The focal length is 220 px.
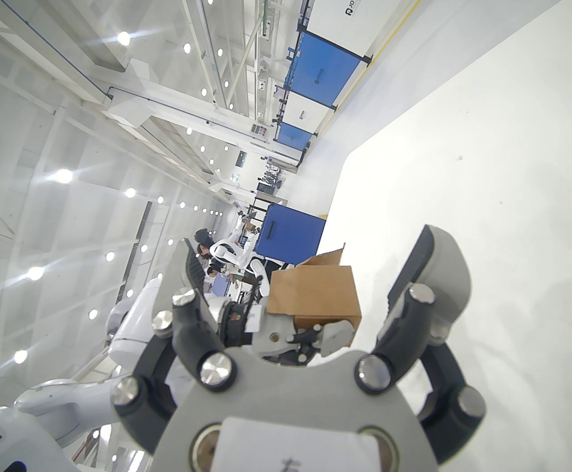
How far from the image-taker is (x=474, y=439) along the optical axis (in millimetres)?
187

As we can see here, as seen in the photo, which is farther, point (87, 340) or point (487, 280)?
point (87, 340)

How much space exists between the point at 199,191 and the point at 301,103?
13.048 ft

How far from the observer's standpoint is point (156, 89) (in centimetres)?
387.1

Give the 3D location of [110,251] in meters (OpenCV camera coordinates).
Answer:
(-4.108, 0.504, 4.591)

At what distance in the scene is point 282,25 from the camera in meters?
4.002

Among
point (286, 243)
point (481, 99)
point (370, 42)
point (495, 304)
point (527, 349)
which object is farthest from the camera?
point (370, 42)

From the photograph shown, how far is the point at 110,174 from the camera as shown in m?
4.125

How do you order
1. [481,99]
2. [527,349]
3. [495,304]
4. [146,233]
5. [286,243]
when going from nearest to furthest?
1. [527,349]
2. [495,304]
3. [481,99]
4. [286,243]
5. [146,233]

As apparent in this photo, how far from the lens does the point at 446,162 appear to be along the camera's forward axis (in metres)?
0.344

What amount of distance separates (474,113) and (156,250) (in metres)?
7.018

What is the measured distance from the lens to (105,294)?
4666 millimetres

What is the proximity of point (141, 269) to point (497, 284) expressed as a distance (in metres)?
6.830

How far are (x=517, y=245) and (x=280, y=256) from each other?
1403 mm

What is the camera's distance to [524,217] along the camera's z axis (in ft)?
0.704

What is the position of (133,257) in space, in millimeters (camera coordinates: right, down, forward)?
(-4149, 748, 5385)

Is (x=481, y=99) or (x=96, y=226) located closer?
(x=481, y=99)

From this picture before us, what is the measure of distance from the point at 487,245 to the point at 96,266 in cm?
606.0

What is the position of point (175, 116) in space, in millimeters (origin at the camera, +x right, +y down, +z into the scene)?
(-2381, -2276, 4213)

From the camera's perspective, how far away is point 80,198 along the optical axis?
11.999 ft

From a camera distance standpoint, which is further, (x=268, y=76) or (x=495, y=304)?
(x=268, y=76)

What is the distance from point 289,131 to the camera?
523.6cm
